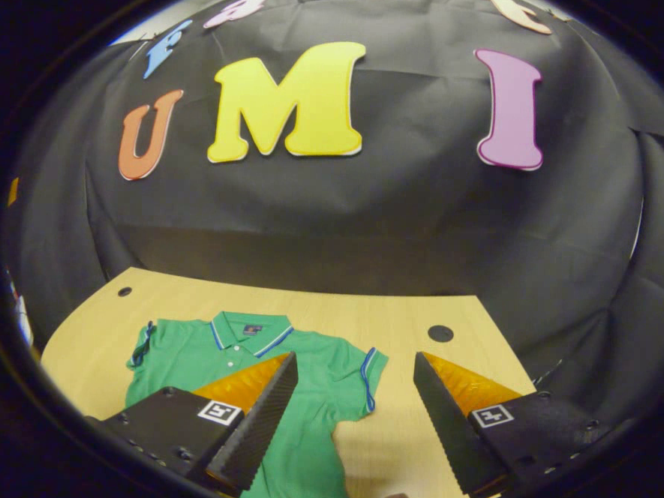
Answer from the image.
Prompt: Which is the more distant of point (226,91) and point (446,95)?
Response: Farther: point (226,91)

Prompt: Which is the more distant of point (436,309) and point (350,162)?
Response: Farther: point (436,309)

Prompt: Which is the more distant of point (283,151) and point (386,310)?
Response: Farther: point (386,310)

